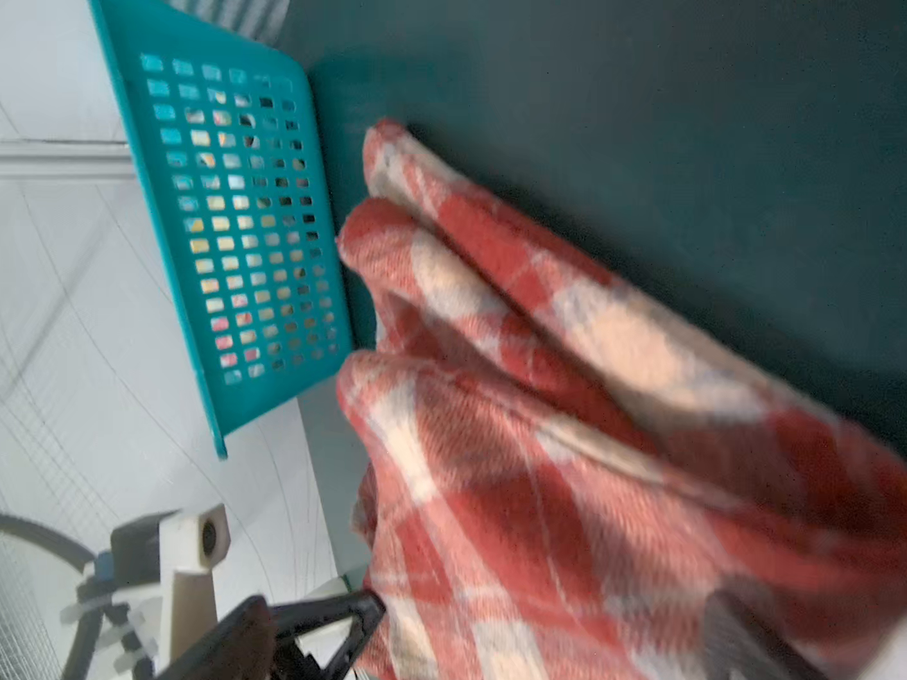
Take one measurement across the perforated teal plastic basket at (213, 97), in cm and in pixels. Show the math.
True size: about 10.8 cm
Edge pixels: (155, 229), (325, 180)
Size in the image = sqrt((325 - 155)^2 + (229 - 180)^2) = 177 px
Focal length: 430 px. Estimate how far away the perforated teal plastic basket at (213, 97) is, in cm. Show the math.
Distance from the camera = focal length * true size / size in the image = 430 * 10.8 / 177 = 26.2 cm
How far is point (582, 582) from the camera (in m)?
0.117
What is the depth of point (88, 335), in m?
0.538
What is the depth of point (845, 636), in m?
0.079
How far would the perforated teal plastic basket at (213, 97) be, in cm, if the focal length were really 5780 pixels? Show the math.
Distance from the camera = focal length * true size / size in the image = 5780 * 10.8 / 177 = 352.7 cm
